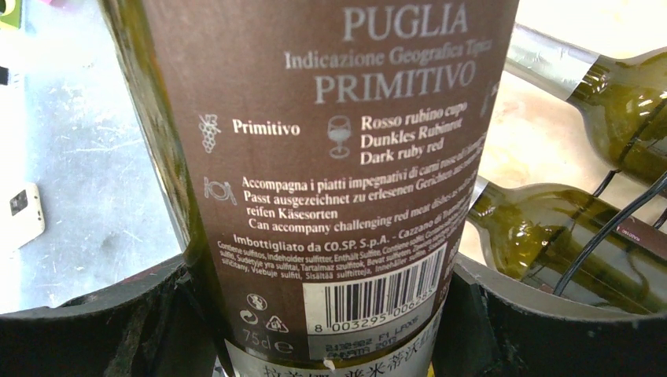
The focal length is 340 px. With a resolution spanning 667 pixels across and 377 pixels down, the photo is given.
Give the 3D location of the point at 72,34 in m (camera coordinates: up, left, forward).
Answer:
(0.227, 0.380, 0.489)

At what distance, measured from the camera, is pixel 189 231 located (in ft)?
0.21

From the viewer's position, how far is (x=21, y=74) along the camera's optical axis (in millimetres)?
542

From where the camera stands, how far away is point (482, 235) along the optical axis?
215 mm

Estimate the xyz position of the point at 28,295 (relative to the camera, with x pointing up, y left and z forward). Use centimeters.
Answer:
(-15.8, 45.8, 50.5)

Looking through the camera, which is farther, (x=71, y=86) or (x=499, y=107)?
(x=71, y=86)

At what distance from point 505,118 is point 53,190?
59.3cm

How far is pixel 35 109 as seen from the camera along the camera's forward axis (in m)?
0.52

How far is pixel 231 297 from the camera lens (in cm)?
6.8

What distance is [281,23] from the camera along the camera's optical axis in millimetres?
39

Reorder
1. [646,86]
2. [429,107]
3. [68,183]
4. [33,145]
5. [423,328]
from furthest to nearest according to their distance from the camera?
1. [33,145]
2. [68,183]
3. [646,86]
4. [423,328]
5. [429,107]

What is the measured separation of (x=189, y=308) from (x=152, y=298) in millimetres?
20

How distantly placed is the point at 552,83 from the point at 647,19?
0.10 metres

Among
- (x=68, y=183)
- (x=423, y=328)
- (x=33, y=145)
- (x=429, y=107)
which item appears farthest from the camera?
(x=33, y=145)

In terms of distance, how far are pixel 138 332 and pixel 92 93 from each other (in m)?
0.51

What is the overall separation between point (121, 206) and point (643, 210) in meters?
0.52

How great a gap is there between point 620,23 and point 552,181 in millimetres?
117

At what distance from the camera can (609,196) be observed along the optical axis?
23.2cm

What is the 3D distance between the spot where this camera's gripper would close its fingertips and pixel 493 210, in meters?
0.12

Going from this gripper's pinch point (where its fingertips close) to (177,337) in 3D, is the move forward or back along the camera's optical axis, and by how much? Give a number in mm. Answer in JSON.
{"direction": "back", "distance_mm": 60}

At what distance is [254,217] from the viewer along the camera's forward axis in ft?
0.18

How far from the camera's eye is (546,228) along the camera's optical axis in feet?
0.61

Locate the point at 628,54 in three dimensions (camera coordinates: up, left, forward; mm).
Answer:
(94, -203, 232)

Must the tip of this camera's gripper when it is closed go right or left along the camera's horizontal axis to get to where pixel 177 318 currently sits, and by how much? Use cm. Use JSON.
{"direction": "left", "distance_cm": 3.7}

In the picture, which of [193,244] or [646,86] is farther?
[646,86]

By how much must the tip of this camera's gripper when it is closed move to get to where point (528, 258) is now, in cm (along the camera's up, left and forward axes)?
(-1.7, -11.3, 4.0)

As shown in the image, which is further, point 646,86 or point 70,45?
point 70,45
